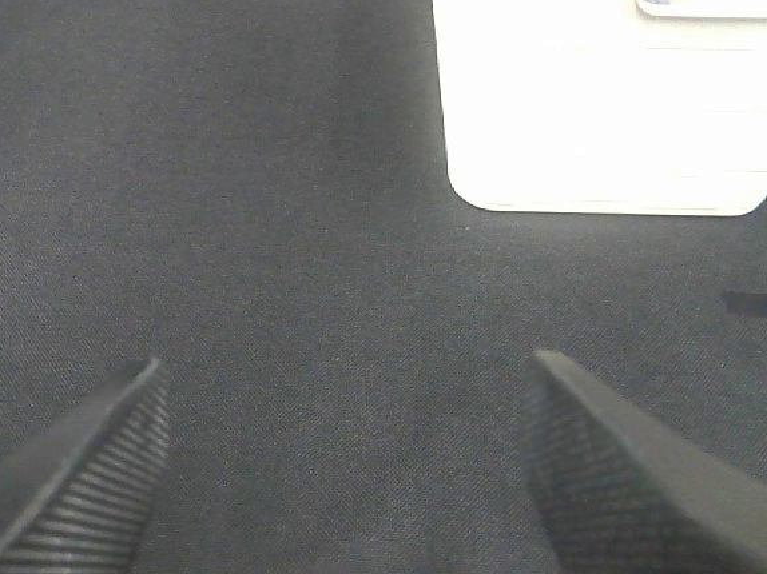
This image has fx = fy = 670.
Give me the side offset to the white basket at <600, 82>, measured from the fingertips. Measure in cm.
14.8 cm to the right

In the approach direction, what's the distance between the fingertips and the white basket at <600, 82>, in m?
0.268 m

